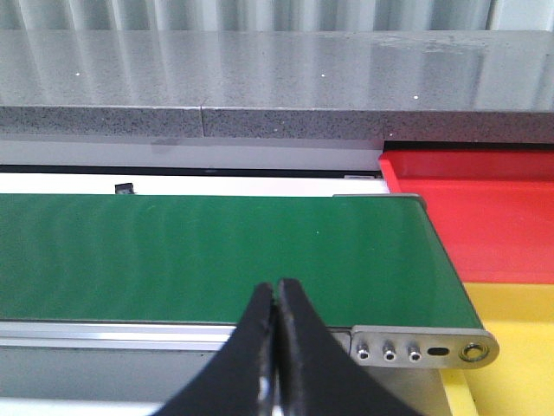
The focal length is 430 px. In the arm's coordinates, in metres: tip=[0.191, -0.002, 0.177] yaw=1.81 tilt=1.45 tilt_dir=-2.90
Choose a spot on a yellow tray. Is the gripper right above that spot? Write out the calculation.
Yellow tray: at (516, 385)
Spot straight below the gripper: below the picture
Gap right in the picture ≈ 0.147 m
Gap up in the picture ≈ 0.106 m
Picture right, in the arm's axes = (cos(yaw), sin(yaw)) = (cos(1.81), sin(1.81)) = (-0.237, 0.972)
Picture up, in the arm's axes = (-sin(yaw), cos(yaw)) = (-0.972, -0.237)
Move = gap right · picture right + gap up · picture up = 0.147 · (-0.237, 0.972) + 0.106 · (-0.972, -0.237) = (-0.138, 0.118) m
New position = tip + move = (0.191, -0.002) + (-0.138, 0.118) = (0.053, 0.116) m
Distance to move = √((-0.138)² + 0.118²) = 0.182 m
Lined up (within 0.02 m)? 0.182 ≥ 0.02, so no
